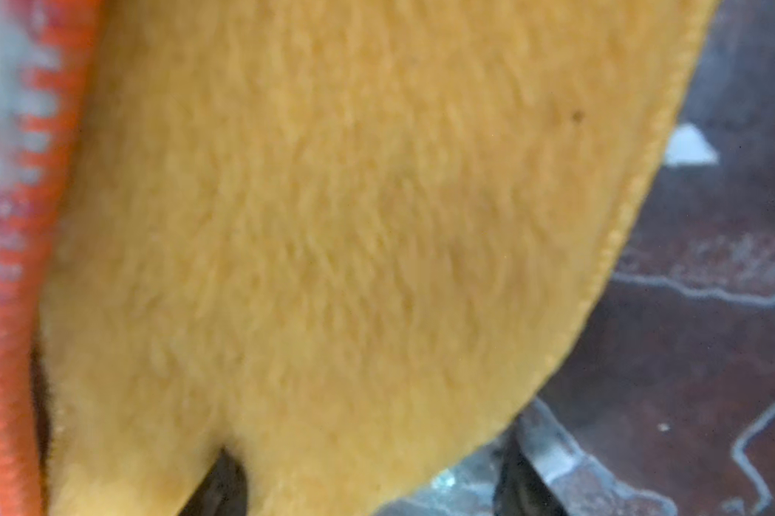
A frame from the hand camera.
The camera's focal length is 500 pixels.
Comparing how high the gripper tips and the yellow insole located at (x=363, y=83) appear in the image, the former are lower.
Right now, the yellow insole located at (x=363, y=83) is 72 millimetres from the gripper tips.
